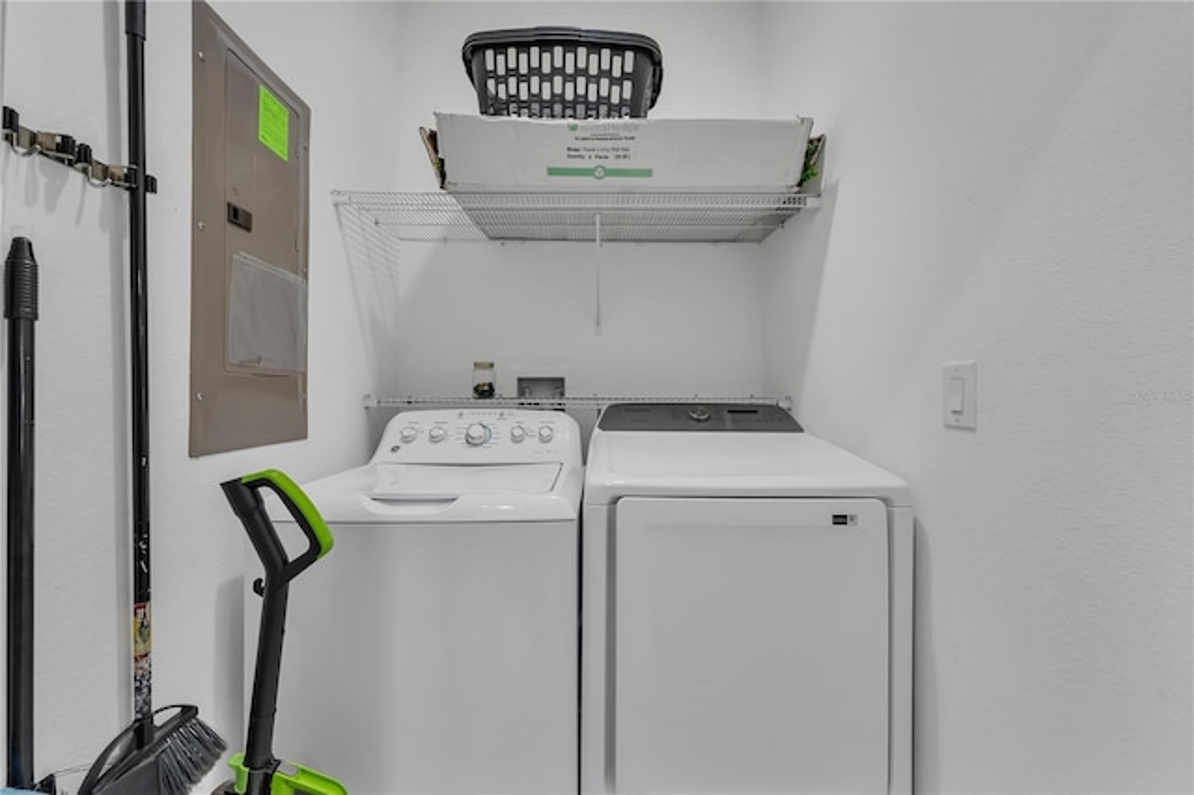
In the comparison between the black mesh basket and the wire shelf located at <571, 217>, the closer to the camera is the black mesh basket.
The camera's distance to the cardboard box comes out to 1.94 m.
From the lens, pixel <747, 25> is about 2.54 m away.
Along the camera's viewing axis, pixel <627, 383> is 2.54 m out.
